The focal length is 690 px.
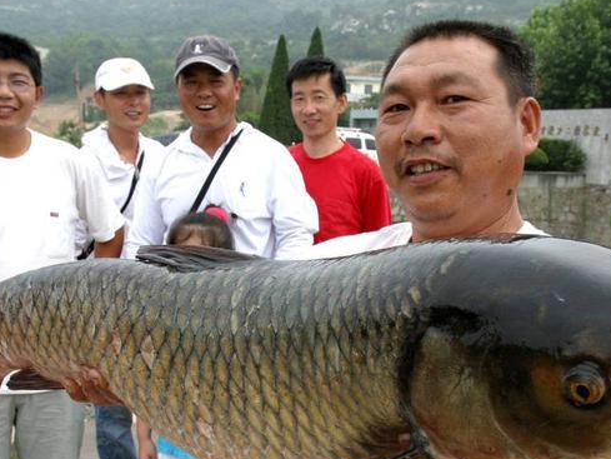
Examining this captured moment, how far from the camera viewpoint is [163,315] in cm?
168

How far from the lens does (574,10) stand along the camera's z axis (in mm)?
34930

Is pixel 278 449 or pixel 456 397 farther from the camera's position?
pixel 278 449

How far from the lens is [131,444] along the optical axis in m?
4.19

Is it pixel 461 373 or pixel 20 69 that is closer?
pixel 461 373

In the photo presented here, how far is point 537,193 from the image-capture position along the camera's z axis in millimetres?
25686

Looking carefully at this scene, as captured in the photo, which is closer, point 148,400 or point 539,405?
point 539,405

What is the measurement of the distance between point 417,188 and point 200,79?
2.30 meters

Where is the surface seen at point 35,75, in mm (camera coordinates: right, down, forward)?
(-1291, -736, 3392)

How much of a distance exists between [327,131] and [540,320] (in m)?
3.50

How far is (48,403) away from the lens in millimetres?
3145

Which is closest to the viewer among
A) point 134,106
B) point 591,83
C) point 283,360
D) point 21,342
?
point 283,360

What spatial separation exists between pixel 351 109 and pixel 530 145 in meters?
57.9

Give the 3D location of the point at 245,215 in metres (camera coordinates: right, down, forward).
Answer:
(-0.28, -0.06, 3.27)

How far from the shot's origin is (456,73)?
5.05 ft

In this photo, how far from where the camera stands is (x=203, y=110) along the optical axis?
138 inches

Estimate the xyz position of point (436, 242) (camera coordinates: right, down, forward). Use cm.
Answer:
(25, 2, 131)

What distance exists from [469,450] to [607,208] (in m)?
26.3

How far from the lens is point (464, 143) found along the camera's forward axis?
4.95ft

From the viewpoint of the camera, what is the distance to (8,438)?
310 cm

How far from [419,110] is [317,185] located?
276cm

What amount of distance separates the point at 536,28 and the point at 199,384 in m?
43.2

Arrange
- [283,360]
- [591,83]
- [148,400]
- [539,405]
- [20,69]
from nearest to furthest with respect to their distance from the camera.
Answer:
[539,405] < [283,360] < [148,400] < [20,69] < [591,83]
